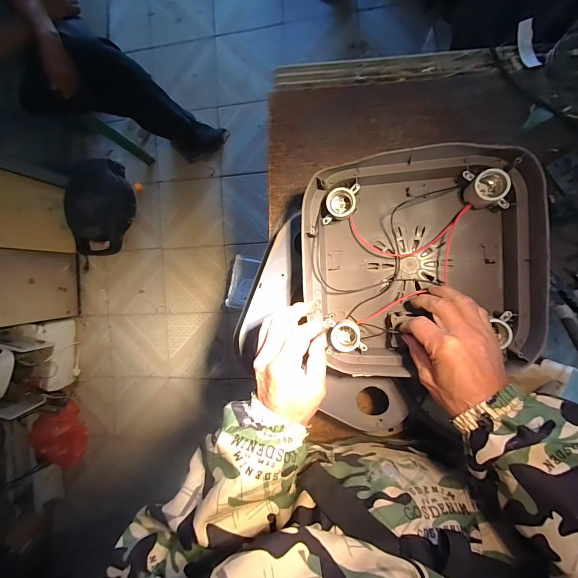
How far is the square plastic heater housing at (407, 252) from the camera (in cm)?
39.2
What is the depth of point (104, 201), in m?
1.230
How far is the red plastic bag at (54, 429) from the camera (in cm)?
135.7
